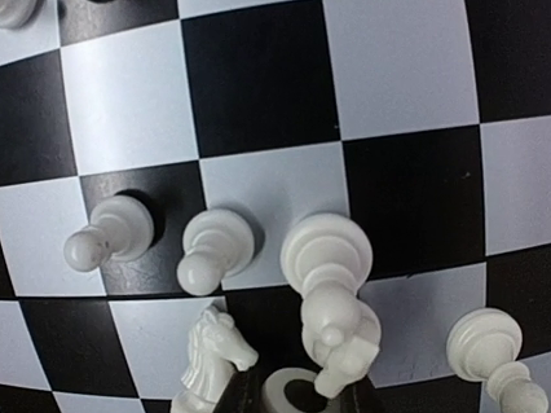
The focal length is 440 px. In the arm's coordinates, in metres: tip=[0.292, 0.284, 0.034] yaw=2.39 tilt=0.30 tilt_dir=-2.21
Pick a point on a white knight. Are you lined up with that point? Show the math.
White knight: pixel (208, 367)
Where the gripper would land: (300, 388)
Offset right in the image ≈ -0.021 m
Offset up in the image ≈ 0.005 m
Image right, in the arm's axes = (cos(yaw), sin(yaw)) = (cos(2.39), sin(2.39)) = (-0.731, 0.683)
Image up, in the arm's axes = (-sin(yaw), cos(yaw)) = (-0.683, -0.731)
Move = offset right × image right + offset up × image up = -0.021 × (-0.731, 0.683) + 0.005 × (-0.683, -0.731) = (0.012, -0.018) m
New position = tip + move = (0.292, 0.284) + (0.012, -0.018) = (0.304, 0.266) m
Distance to move = √(0.012² + (-0.018)²) = 0.022 m
Lined up (within 0.02 m)? 0.022 ≥ 0.02, so no
